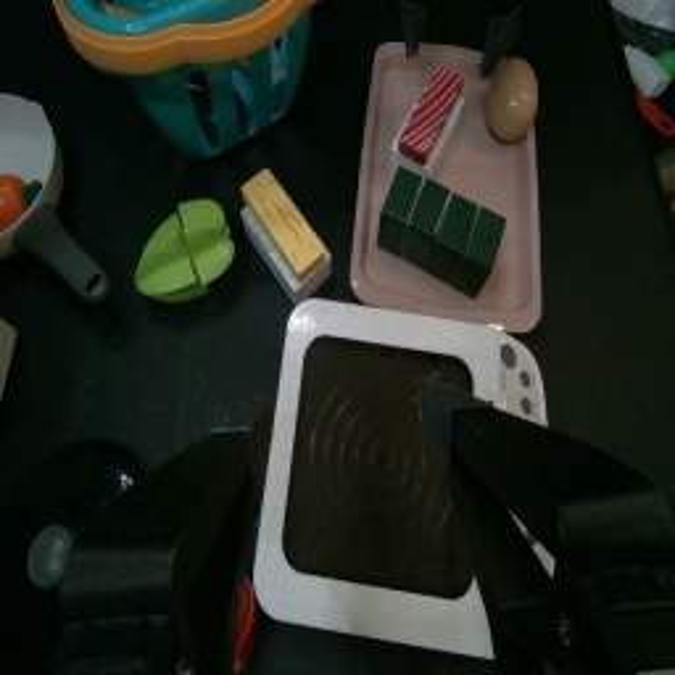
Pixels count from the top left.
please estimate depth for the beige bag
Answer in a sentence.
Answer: I'd need a view that shows the beige bag, and this one doesn't.
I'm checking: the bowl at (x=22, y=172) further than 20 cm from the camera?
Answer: Yes
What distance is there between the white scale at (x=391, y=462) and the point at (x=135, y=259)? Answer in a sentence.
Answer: Between the white scale at (x=391, y=462) and the point at (x=135, y=259), the distance is 24.3 cm.
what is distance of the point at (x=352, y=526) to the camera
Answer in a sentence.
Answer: The camera depth at the point at (x=352, y=526) is 24.9 cm.
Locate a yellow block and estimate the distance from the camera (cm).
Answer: (x=283, y=230), 31.3 cm
